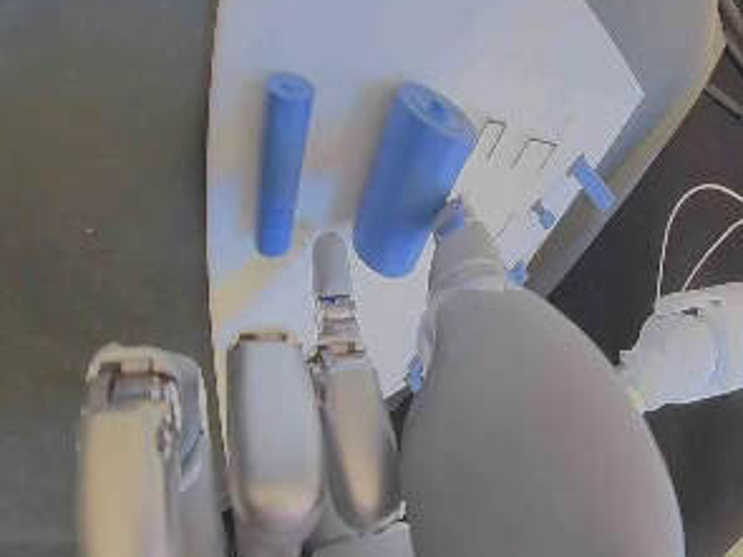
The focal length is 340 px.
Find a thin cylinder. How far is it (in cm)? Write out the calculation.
Position in the image: (283, 162)
Edge pixels: (272, 256), (291, 73)
Size in pixels = sqrt((291 - 272)**2 + (256 - 73)**2) = 184 px
True size ~ 4.9 cm
Depth = focal length * true size / size in pixels = 340 * 4.9 / 184 = 9.1 cm
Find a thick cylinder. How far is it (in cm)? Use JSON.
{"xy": [414, 177], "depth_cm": 11.5}
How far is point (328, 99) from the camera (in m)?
0.10
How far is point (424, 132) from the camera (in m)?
0.10
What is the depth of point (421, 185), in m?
0.12
